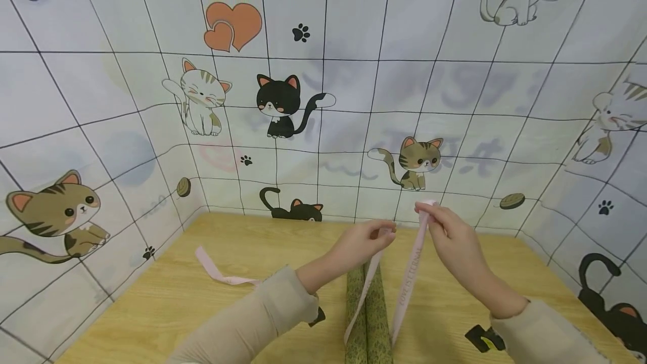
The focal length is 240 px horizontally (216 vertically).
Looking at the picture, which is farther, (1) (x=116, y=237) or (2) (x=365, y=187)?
(2) (x=365, y=187)

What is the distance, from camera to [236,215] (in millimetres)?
784

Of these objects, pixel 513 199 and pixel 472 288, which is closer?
pixel 472 288

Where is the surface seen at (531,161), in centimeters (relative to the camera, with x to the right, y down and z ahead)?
(52.2, -5.9, 59.1)

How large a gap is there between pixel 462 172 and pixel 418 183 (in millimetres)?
115

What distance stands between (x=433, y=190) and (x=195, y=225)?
0.705m

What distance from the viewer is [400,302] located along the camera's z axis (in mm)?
397

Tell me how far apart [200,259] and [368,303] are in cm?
42.0

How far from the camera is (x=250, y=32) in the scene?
48.1 centimetres

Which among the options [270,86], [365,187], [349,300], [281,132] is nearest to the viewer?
[349,300]

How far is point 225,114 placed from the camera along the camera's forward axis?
1.948 ft

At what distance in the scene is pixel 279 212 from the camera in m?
0.767

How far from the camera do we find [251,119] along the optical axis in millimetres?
601

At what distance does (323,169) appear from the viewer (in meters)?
0.672

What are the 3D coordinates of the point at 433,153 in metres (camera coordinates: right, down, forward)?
(0.293, -0.083, 0.618)

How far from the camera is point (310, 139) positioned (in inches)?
24.43

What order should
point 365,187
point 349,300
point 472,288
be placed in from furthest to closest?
point 365,187 → point 349,300 → point 472,288

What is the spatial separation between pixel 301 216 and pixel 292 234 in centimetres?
7.8

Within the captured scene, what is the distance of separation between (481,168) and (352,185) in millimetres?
335

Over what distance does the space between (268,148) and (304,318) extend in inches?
18.29

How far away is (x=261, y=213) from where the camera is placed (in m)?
0.795

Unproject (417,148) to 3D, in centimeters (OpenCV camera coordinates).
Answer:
(25.1, -9.7, 61.7)

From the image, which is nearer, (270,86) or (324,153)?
(270,86)
